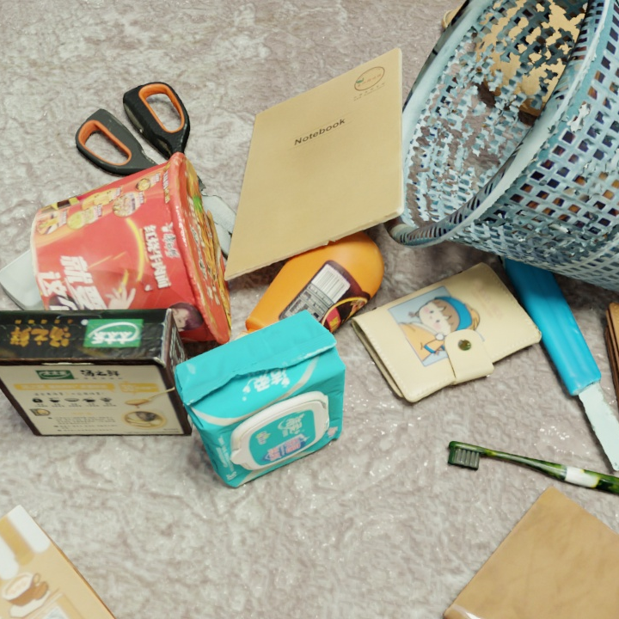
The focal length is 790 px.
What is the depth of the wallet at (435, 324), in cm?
57.9
